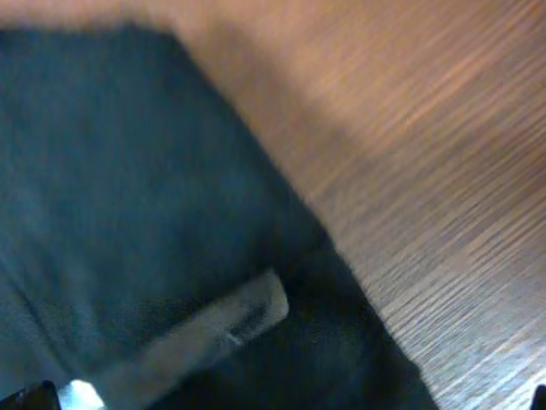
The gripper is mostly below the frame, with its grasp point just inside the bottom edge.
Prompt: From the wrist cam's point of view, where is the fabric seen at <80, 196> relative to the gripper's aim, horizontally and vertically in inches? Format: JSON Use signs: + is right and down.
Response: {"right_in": -3.1, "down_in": -0.5}

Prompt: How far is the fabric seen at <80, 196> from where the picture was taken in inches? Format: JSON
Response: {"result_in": 6.5}

